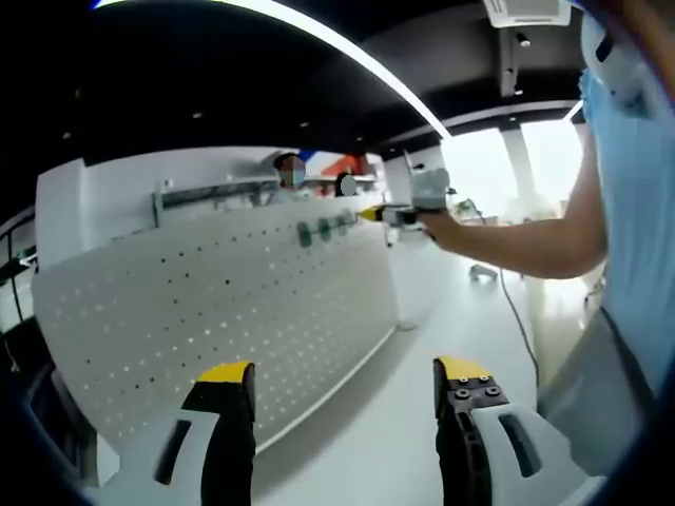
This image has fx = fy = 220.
<question>What's the z-distance of the white table at pixel (422, 358) from the camera (cm)? Number only.</question>
<answer>44</answer>
<question>How far are the point at (189, 276) and the point at (355, 138) from each other (cm)? Number only.</question>
<answer>464</answer>
<question>I need to know which is nearer the camera, the point at (236, 328) or the point at (345, 224).</question>
<answer>point at (236, 328)</answer>
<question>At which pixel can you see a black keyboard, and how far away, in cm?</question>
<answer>No black keyboard in this image.</answer>
